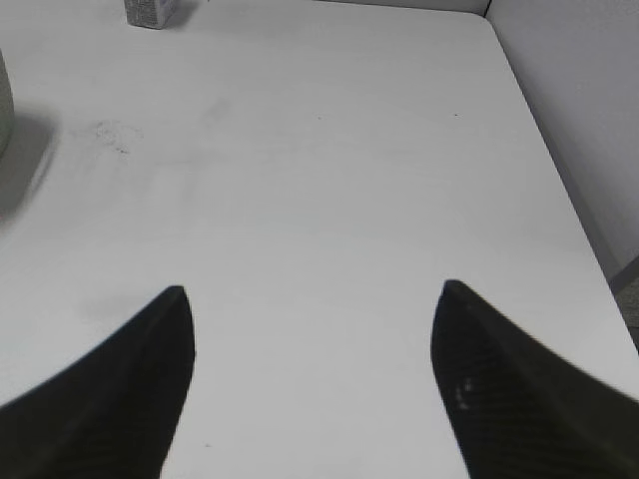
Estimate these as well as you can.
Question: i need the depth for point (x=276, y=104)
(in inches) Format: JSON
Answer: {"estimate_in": 19.2}

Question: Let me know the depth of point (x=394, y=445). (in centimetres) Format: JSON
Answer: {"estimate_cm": 30.1}

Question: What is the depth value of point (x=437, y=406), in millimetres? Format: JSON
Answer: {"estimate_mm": 317}

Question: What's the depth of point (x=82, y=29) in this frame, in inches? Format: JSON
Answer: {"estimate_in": 21.1}

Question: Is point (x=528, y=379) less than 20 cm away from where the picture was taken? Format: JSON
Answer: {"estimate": true}

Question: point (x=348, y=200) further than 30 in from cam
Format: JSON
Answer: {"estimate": false}

